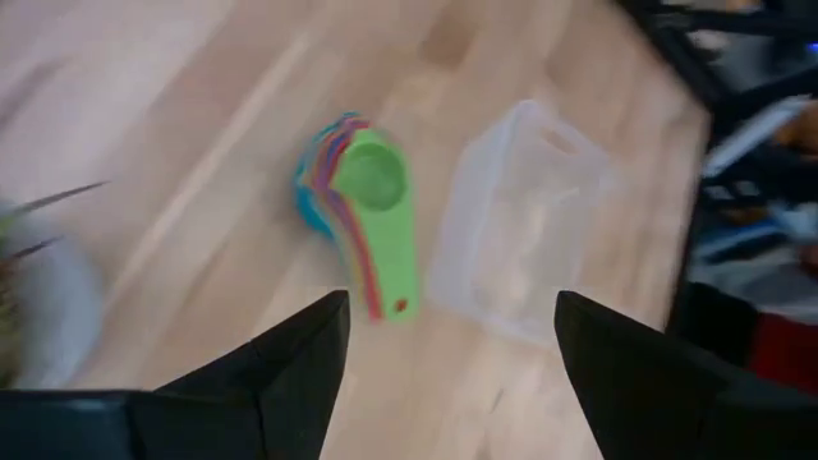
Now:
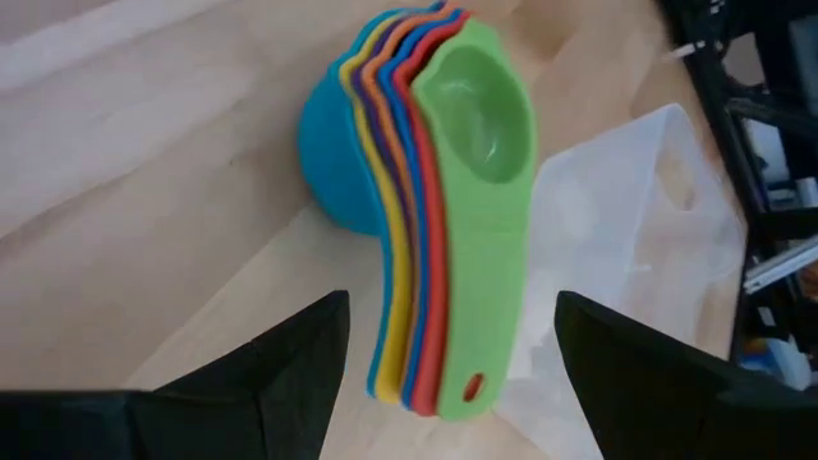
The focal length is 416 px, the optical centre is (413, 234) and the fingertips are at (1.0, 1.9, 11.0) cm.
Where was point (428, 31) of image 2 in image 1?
[336, 145]
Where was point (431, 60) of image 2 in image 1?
[338, 165]
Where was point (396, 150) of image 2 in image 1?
[335, 213]
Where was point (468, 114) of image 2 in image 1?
[374, 172]
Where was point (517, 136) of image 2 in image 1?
[399, 178]
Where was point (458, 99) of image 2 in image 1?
[366, 166]
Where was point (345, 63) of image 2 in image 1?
[301, 177]
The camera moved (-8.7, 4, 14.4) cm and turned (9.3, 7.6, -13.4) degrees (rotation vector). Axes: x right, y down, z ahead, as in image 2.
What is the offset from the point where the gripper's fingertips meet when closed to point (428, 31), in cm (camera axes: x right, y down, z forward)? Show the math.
Match in image 1: (336, 145)
Lens distortion: small
With the camera's turn undone = (336, 145) rotated by (-9.3, -7.6, 13.4) degrees = (296, 190)
Parallax in y = 190 - 31 = 159 px
Pixels from centre = 190 - 234 = -44 px
Depth = (focal length * move down - pixels from centre * move ahead) / parallax = (416 * 4 - (-44) * 14.4) / 159 = (1664 - (-633.6)) / 159 = 2297.6 / 159 = 14.5 cm
Right of the camera = (x - centre x) * depth / focal length = (428 - 413) * 14.5 / 416 = 0.5 cm
Down from the camera = (y - centre y) * depth / focal length = (31 - 234) * 14.5 / 416 = -7.1 cm
From the fingertips = (right, down, depth) - fingertips = (0.5, -7.1, 14.5) - (1.0, 1.9, 11.0) = (-0.5, -9.0, 3.5) cm
Between the fingers? no
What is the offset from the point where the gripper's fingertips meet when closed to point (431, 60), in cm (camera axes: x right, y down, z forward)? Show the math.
Match in image 1: (338, 165)
Lens distortion: small
With the camera's turn undone = (338, 165) rotated by (-9.3, -7.6, 13.4) degrees = (292, 209)
Parallax in y = 209 - 60 = 149 px
Pixels from centre = 209 - 234 = -25 px
Depth = (focal length * move down - pixels from centre * move ahead) / parallax = (416 * 4 - (-25) * 14.4) / 149 = (1664 - (-360)) / 149 = 2024 / 149 = 13.6 cm
Right of the camera = (x - centre x) * depth / focal length = (431 - 413) * 13.6 / 416 = 0.6 cm
Down from the camera = (y - centre y) * depth / focal length = (60 - 234) * 13.6 / 416 = -5.7 cm
From the fingertips = (right, down, depth) - fingertips = (0.6, -5.7, 13.6) - (1.0, 1.9, 11.0) = (-0.4, -7.6, 2.6) cm
Between the fingers? no
